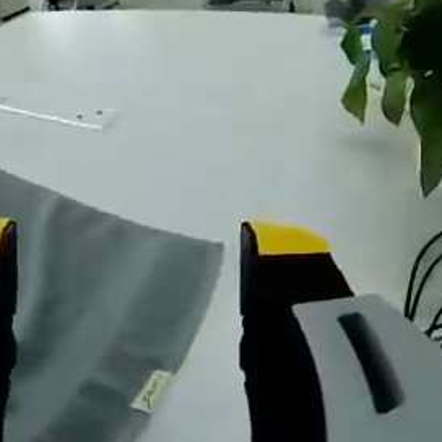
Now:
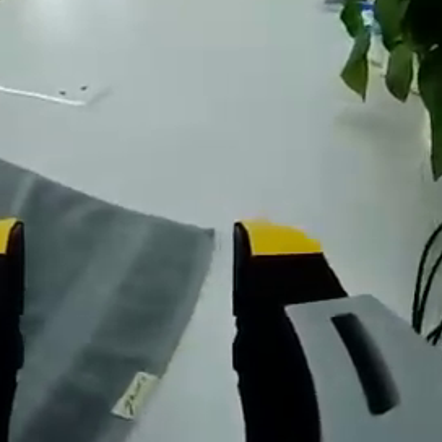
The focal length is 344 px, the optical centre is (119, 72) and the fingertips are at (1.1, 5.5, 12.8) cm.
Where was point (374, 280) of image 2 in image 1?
[375, 285]
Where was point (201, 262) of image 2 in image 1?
[211, 271]
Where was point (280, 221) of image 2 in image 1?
[286, 223]
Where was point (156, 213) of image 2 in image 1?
[170, 229]
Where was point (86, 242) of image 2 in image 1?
[106, 256]
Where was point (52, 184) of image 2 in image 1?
[73, 203]
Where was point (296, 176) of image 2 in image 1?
[298, 194]
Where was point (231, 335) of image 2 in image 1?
[238, 335]
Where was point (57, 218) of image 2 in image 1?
[78, 234]
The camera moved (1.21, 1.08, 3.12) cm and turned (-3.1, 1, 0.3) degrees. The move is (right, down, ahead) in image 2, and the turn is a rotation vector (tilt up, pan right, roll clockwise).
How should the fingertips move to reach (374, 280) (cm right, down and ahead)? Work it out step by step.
Same point in image 1: (375, 285)
Lens distortion: too large to triangulate
Estimated depth ≈ 18.4 cm
Right of the camera ≈ 21.0 cm
Down from the camera ≈ 17.1 cm
From the fingertips = (right, down, depth) - fingertips = (21.0, 17.1, 18.4) - (1.1, 5.5, 12.8) = (19.9, 11.6, 5.6) cm
Is that point where the fingertips would close? no
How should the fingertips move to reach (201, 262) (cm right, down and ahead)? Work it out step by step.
Same point in image 1: (211, 271)
Lens distortion: too large to triangulate
Estimated depth ≈ 25.2 cm
Right of the camera ≈ 6.9 cm
Down from the camera ≈ 15.9 cm
From the fingertips = (right, down, depth) - fingertips = (6.9, 15.9, 25.2) - (1.1, 5.5, 12.8) = (5.8, 10.4, 12.4) cm
Is that point where the fingertips would close? no
